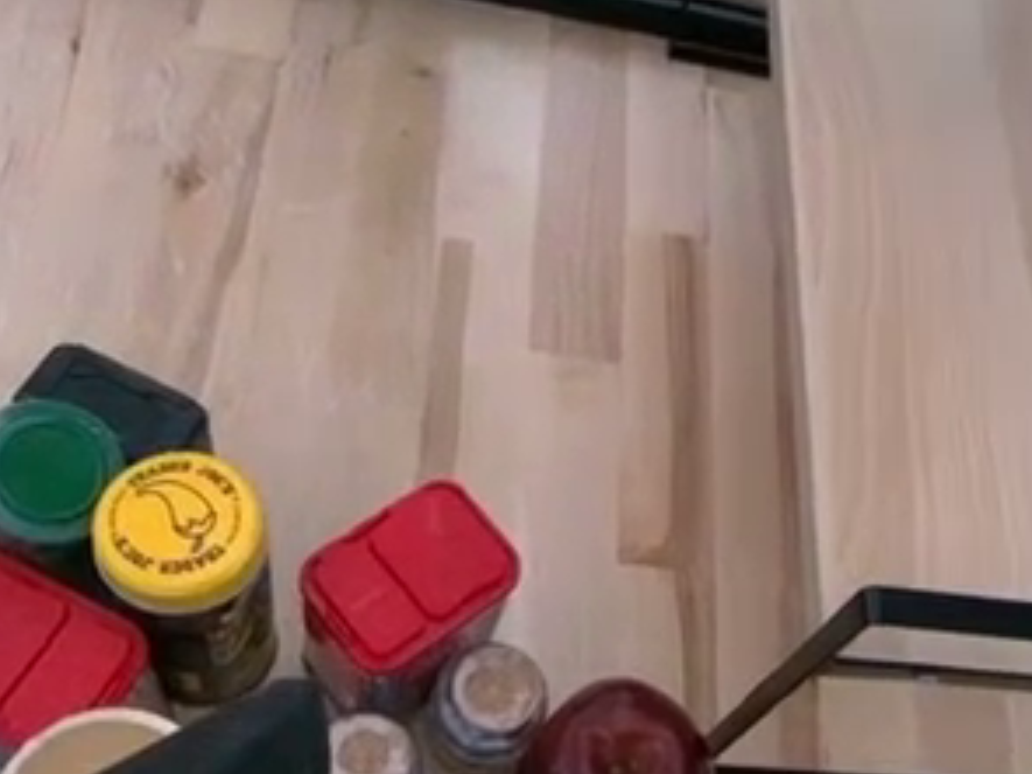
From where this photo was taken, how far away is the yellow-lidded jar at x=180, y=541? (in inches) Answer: 13
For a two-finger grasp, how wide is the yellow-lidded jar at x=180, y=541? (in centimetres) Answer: 5
